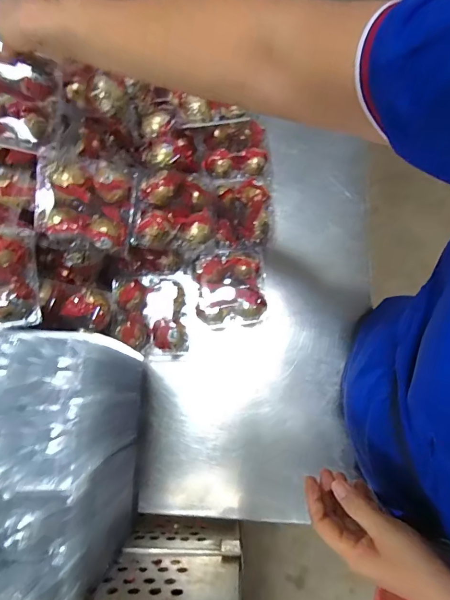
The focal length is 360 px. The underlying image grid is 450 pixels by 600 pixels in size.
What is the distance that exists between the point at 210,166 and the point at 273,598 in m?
1.328

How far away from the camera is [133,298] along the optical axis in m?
0.529

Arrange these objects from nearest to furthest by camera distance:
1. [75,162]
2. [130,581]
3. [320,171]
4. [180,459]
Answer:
[130,581], [75,162], [180,459], [320,171]

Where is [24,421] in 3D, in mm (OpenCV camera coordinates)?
(-161, 99, 296)

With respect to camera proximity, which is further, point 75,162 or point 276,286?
point 276,286

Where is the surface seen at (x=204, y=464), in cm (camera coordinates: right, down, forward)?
(-2.8, 24.0, 52.7)

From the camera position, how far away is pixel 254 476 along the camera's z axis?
52.3 centimetres

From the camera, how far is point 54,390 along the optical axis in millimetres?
313

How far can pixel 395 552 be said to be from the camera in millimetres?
292

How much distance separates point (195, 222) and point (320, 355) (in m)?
0.276

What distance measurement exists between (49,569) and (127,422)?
0.174 meters

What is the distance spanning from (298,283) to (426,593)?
0.392 meters

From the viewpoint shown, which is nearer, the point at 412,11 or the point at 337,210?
the point at 412,11

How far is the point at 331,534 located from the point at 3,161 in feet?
2.114

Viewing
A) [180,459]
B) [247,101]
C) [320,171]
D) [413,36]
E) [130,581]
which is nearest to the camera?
[413,36]

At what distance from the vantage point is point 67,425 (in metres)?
0.311

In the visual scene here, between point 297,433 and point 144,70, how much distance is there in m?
0.490

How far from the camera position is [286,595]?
1.170 meters

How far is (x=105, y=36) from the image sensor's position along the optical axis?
12.20 inches

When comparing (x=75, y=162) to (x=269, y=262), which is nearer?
(x=75, y=162)

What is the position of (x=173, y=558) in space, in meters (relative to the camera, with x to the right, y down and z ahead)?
(-0.059, 0.306, 0.426)

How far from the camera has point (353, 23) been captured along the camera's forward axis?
242 millimetres

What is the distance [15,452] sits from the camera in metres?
0.293
